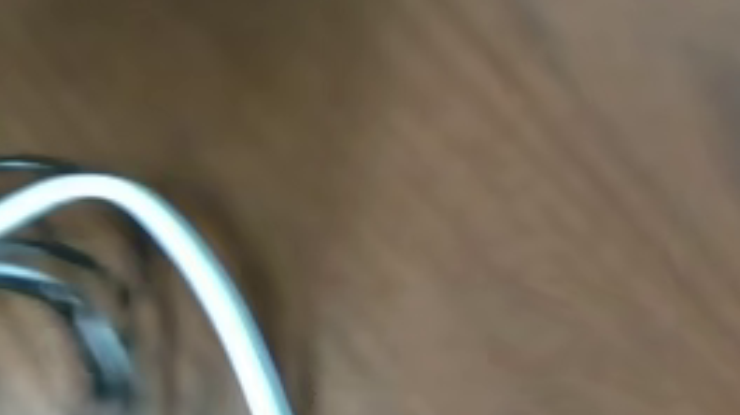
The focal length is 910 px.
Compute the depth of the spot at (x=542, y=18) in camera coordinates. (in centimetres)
32.5 cm
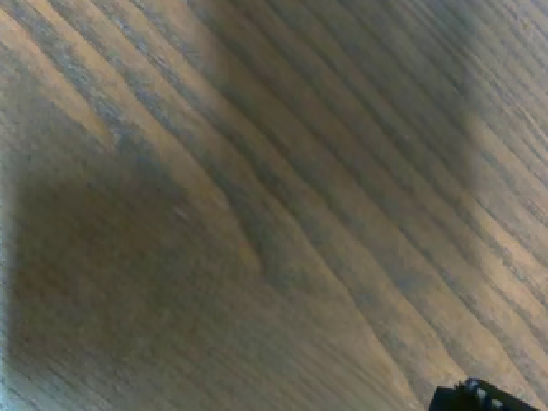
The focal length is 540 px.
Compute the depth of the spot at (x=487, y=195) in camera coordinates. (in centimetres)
20.6 cm
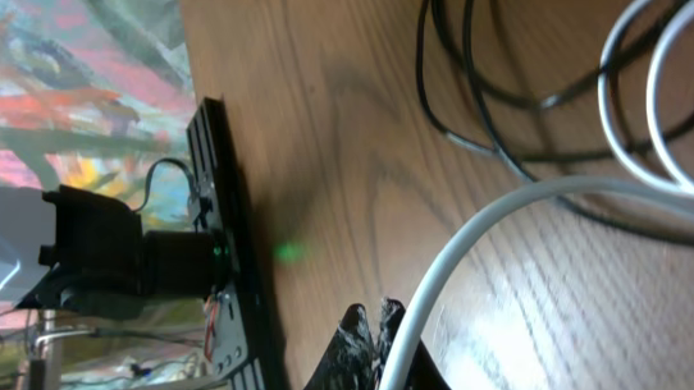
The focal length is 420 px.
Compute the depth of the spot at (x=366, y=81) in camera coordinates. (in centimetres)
30.2 cm
